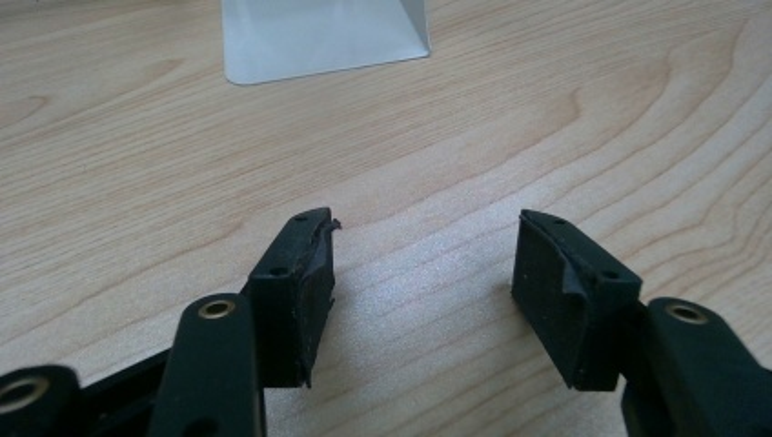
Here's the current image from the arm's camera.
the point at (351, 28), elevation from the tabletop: 0.0 centimeters
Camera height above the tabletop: 9.9 centimeters
